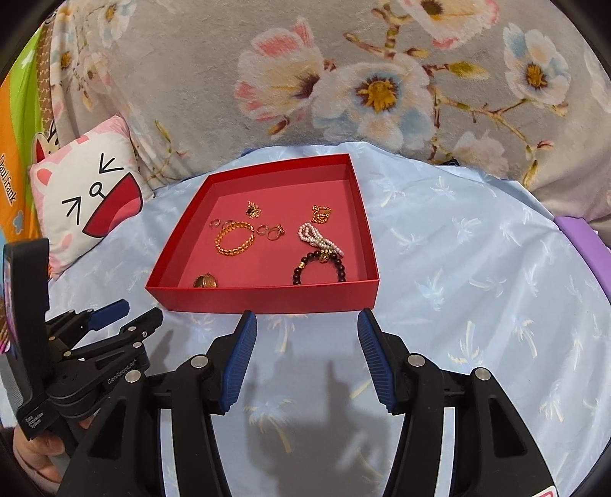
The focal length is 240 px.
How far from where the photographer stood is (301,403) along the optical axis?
16.0cm

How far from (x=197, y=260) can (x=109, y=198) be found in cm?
36.7

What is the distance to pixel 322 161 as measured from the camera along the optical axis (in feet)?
1.149

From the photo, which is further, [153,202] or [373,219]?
[153,202]

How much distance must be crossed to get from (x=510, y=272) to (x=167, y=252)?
0.427m

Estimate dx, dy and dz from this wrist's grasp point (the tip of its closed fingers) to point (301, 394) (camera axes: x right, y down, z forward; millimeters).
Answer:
(-6, 73, 37)

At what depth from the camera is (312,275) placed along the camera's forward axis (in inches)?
10.13

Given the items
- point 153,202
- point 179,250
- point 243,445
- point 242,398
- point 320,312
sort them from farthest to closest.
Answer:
point 153,202 → point 179,250 → point 320,312 → point 242,398 → point 243,445

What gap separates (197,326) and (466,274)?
12.03 inches

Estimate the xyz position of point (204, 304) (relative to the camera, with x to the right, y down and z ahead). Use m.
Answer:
(-0.105, 0.049, 0.224)

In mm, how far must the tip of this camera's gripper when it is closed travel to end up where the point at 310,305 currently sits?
84

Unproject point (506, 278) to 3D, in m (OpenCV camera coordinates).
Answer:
(0.235, 0.026, 0.204)

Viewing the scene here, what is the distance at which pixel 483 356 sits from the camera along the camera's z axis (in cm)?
15.4

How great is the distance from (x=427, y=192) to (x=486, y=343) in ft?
0.743

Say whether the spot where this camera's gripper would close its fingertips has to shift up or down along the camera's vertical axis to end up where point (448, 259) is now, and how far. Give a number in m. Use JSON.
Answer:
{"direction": "up", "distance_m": 0.034}

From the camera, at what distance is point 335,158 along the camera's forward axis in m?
0.345

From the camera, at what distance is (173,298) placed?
0.222 meters

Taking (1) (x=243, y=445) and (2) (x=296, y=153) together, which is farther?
(2) (x=296, y=153)

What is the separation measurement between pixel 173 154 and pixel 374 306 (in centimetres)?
56.3

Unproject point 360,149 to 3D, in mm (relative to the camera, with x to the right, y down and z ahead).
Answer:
(92, -184, 370)

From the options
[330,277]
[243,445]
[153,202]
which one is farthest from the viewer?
[153,202]

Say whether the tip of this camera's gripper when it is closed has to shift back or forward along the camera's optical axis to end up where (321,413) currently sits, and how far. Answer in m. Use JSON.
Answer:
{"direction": "forward", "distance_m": 0.023}

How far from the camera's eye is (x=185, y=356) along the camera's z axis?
19.9 centimetres

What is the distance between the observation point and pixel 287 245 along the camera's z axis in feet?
0.963

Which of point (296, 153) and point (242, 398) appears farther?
point (296, 153)

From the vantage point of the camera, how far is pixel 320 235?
0.921ft

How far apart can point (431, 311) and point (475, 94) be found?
357mm
